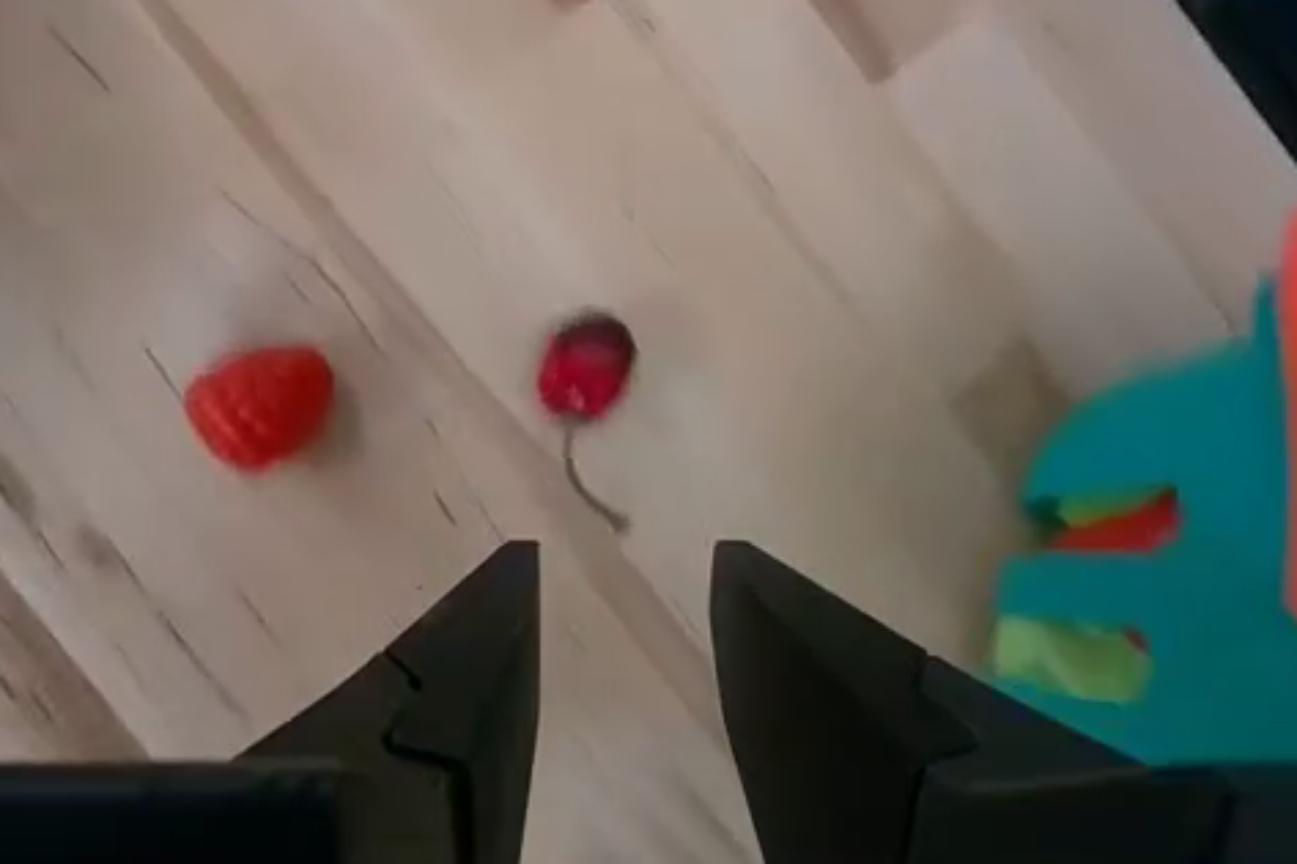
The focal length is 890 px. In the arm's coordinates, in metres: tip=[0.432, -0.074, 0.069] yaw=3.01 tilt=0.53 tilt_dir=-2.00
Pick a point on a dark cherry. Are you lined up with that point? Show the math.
Dark cherry: at (588, 366)
Where the gripper would land: (543, 579)
Offset right in the image ≈ 0.007 m
Offset up in the image ≈ 0.042 m
Image right, in the arm's axes = (cos(yaw), sin(yaw)) = (cos(3.01), sin(3.01)) = (-0.991, 0.131)
Image up, in the arm's axes = (-sin(yaw), cos(yaw)) = (-0.131, -0.991)
Move = offset right × image right + offset up × image up = 0.007 × (-0.991, 0.131) + 0.042 × (-0.131, -0.991) = (-0.012, -0.041) m
New position = tip + move = (0.432, -0.074) + (-0.012, -0.041) = (0.420, -0.115) m
Length of the move = √((-0.012)² + (-0.041)²) = 0.043 m
Lined up (within 0.02 m)? 0.043 ≥ 0.02, so no
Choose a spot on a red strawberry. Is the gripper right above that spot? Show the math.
Red strawberry: at (261, 404)
Where the gripper would land: (543, 579)
Offset right in the image ≈ -0.056 m
Offset up in the image ≈ 0.031 m
Image right, in the arm's axes = (cos(yaw), sin(yaw)) = (cos(3.01), sin(3.01)) = (-0.991, 0.131)
Image up, in the arm's axes = (-sin(yaw), cos(yaw)) = (-0.131, -0.991)
Move = offset right × image right + offset up × image up = -0.056 × (-0.991, 0.131) + 0.031 × (-0.131, -0.991) = (0.051, -0.038) m
New position = tip + move = (0.432, -0.074) + (0.051, -0.038) = (0.483, -0.112) m
Length of the move = √(0.051² + (-0.038)²) = 0.064 m
Lined up (within 0.02 m)? 0.064 ≥ 0.02, so no
